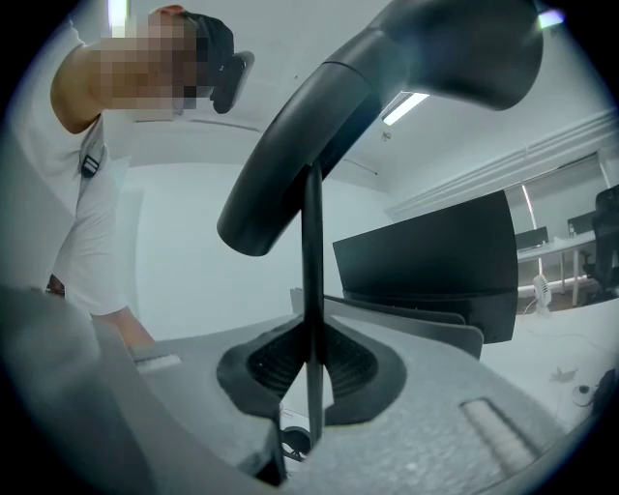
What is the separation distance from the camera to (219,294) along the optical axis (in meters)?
1.236

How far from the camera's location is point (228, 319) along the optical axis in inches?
47.88

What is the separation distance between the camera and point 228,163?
1568mm

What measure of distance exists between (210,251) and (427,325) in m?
1.621

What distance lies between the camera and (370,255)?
1.702 ft

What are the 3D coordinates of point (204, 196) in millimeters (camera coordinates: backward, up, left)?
(-1340, 517, 1152)

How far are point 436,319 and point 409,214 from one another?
134.86 inches

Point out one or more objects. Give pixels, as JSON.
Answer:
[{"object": "pole", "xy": [311, 251]}]

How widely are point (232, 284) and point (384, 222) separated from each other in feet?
9.082

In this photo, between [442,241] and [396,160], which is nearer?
[442,241]

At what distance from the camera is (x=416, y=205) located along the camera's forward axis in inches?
102.11

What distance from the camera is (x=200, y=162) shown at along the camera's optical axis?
1398mm

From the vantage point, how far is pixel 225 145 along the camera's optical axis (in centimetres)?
159.5

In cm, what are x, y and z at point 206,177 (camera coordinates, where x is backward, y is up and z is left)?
(-137.6, 76.6, 119.1)

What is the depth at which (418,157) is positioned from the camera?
2.411m

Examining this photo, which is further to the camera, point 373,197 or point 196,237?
point 373,197

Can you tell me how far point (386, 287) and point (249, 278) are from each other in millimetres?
1302

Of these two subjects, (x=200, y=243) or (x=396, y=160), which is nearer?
(x=200, y=243)
